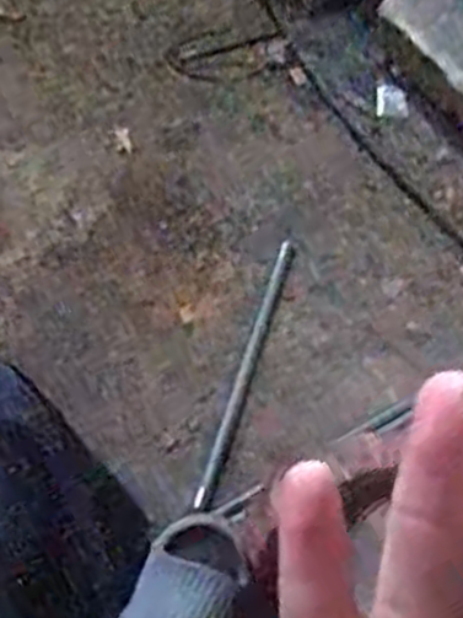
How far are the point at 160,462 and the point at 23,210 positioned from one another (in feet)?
1.22

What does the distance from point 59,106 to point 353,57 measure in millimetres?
384

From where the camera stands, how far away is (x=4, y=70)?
4.398 feet

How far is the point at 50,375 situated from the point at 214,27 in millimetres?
534

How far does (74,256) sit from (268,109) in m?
0.30

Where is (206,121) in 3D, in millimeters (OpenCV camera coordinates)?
(-28, -229, 1267)

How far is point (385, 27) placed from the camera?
122.0 centimetres

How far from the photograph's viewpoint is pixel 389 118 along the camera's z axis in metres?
1.21

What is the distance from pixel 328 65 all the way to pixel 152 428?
52.4 cm

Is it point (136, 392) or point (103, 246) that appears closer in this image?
point (136, 392)

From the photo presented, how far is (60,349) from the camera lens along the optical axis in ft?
3.59

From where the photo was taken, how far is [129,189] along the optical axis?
4.017ft

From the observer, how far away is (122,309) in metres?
1.14

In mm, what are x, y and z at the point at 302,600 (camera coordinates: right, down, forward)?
(14, 59, 193)

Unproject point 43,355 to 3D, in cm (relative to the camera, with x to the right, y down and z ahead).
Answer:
(-20.3, 5.3, 108.8)

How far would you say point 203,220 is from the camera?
1.20 meters

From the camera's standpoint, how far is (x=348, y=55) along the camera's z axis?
125.7 centimetres

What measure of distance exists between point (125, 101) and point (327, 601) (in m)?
1.18

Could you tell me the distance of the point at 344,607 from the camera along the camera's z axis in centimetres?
19.0
